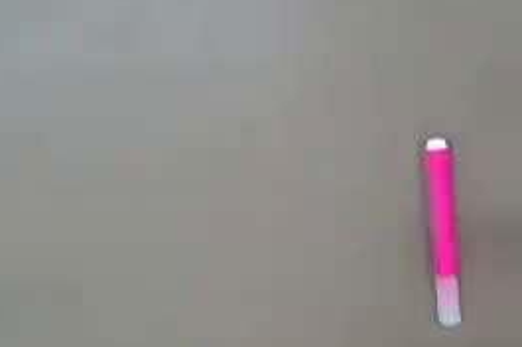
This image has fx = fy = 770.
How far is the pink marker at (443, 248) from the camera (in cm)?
55.6
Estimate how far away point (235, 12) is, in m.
0.518
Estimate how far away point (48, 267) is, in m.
0.561
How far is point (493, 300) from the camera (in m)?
0.556
